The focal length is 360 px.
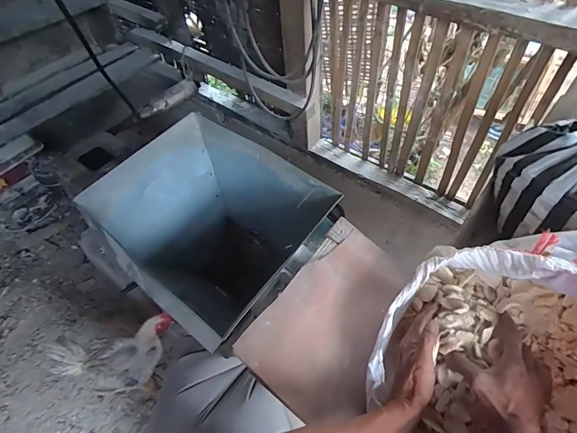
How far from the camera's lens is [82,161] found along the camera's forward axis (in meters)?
1.219

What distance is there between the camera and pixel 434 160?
187.5cm

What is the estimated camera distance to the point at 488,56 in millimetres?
863

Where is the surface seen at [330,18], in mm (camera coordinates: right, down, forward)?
(123, -580, 1049)

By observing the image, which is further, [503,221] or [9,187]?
[9,187]

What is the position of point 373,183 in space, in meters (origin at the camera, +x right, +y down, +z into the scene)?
(0.321, -0.124, 1.345)

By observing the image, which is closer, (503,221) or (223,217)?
(223,217)

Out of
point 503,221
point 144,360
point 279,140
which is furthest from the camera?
point 279,140

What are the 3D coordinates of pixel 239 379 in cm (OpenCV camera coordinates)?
(-11.8, 39.5, 86.9)

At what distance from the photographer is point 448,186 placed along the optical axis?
121.5cm

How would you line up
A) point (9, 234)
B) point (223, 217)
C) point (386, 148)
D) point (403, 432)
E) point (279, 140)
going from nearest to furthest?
point (403, 432)
point (223, 217)
point (386, 148)
point (279, 140)
point (9, 234)

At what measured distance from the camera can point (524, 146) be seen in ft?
2.150

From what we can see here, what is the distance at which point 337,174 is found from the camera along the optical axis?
1436 mm

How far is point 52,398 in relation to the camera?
130.2cm

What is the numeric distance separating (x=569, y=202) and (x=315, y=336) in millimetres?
472

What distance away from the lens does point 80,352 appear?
113.6 centimetres

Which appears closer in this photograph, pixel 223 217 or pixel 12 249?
pixel 223 217

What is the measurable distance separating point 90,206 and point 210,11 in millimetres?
1196

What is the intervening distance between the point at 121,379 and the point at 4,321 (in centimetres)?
82.9

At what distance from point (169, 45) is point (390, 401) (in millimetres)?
1513

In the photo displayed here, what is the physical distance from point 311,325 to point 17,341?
1464mm

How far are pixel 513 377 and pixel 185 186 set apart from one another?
1.738ft

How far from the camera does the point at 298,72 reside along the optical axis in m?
1.126
